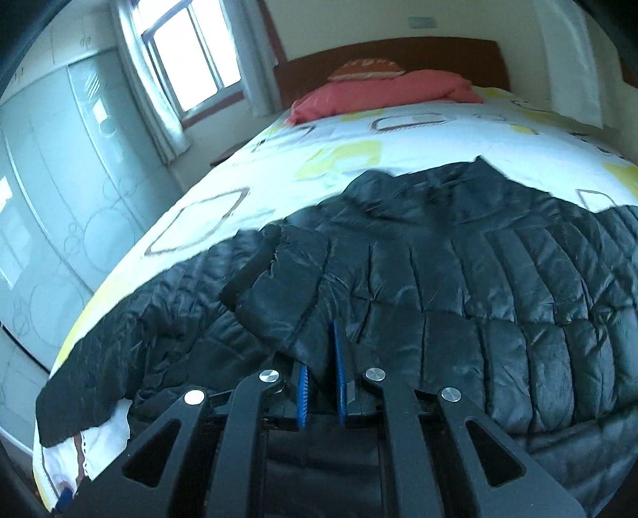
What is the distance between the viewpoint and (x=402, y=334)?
0.492ft

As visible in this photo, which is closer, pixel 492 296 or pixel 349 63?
pixel 492 296

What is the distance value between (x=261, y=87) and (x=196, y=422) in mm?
1670

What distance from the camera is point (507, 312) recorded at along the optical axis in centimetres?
13.5

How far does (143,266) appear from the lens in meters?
0.382

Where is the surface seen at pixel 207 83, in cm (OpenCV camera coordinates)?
(-92.5, -148.0, 138.5)

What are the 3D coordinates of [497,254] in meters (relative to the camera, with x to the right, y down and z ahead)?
(0.151, -0.010, 0.170)

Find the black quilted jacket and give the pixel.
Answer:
(499,279)

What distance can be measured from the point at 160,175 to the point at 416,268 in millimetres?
2328

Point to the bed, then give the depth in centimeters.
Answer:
(399, 136), 48.6 centimeters

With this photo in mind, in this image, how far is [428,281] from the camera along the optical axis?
17.3 centimetres

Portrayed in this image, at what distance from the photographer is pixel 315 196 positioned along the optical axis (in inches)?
14.20

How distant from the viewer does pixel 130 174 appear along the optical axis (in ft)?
4.729

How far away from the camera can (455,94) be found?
27.12 inches

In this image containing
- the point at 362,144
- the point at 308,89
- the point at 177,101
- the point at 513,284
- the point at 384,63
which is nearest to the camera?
the point at 513,284

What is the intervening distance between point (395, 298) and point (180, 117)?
231.1 centimetres

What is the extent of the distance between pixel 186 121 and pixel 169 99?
0.319m

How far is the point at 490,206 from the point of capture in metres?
0.206

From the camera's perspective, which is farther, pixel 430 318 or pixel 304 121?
pixel 304 121
